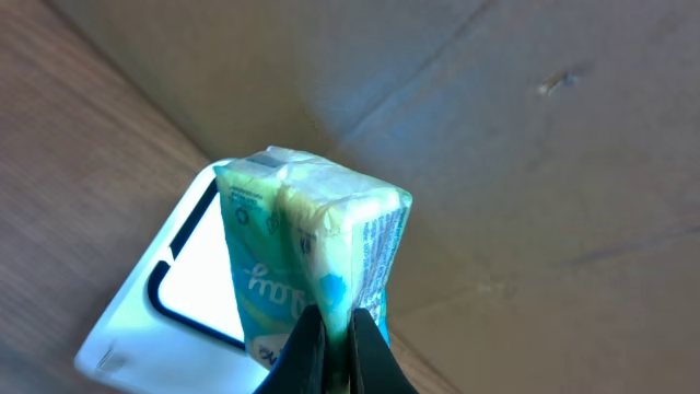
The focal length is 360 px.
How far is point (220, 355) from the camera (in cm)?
17.2
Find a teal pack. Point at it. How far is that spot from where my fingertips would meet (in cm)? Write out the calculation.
Where the fingertips would meet: at (346, 325), depth ≈ 9.5 cm
Teal pack: at (317, 217), depth ≈ 7.9 cm
Forward = object depth − fingertip depth = 7.9 − 9.5 = -1.6 cm
Right of the fingertips ≈ -0.6 cm
Down from the fingertips ≈ -3.0 cm
Distance = √(forward² + right² + down²) = √((-1.6)² + (-0.6)² + (-3.0)²) = 3.5 cm
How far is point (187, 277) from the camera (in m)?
0.17
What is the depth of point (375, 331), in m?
0.08
